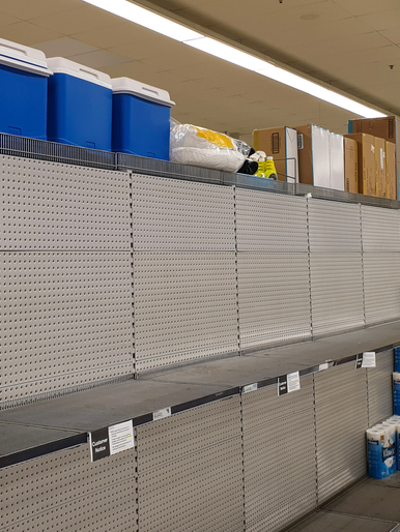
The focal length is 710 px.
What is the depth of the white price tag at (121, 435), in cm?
206.6
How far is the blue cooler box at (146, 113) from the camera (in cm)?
291.4
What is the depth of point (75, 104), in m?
2.62
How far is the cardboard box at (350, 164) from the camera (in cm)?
493.8
